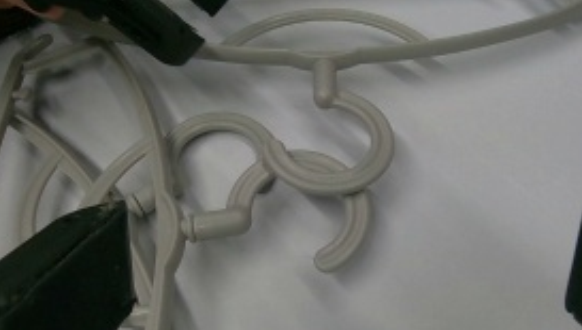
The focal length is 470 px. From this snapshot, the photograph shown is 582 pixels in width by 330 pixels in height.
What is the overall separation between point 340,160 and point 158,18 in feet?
0.370

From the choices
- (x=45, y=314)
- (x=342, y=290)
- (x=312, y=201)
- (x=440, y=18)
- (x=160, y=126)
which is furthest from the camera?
(x=440, y=18)

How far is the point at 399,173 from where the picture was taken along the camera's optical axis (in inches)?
9.43

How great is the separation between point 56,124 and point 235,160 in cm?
11.8

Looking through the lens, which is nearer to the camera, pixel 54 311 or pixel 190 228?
pixel 54 311

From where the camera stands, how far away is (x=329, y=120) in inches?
10.48

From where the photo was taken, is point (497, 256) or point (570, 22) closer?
point (497, 256)

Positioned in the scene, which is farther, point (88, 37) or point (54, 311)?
point (88, 37)

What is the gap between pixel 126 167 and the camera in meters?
0.255

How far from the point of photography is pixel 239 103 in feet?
0.921

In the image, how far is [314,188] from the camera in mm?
226

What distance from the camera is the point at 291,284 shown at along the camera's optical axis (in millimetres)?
209

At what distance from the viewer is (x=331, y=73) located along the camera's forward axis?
0.266 meters

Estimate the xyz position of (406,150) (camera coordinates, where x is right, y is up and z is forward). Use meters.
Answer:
(0.062, 0.008, 0.248)

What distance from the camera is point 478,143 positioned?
0.809 feet

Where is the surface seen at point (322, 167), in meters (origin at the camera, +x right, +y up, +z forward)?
(0.016, -0.001, 0.238)

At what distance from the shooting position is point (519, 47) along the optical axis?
287 mm

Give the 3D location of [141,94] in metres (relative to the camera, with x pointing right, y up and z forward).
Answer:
(-0.089, 0.042, 0.282)

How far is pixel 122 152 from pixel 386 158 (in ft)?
0.484

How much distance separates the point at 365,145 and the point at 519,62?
11.4 cm

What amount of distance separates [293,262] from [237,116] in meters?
0.096

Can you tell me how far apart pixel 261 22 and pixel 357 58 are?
8.0cm

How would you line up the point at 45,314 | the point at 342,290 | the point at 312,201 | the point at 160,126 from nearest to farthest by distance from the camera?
the point at 45,314 → the point at 342,290 → the point at 312,201 → the point at 160,126
